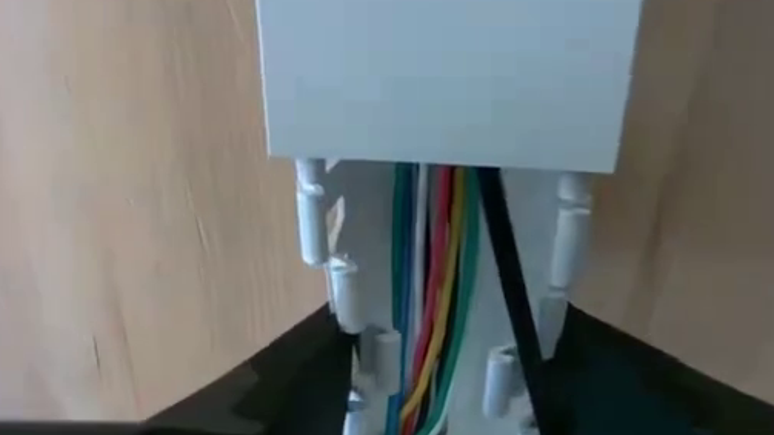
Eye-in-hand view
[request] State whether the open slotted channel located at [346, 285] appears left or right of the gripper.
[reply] left
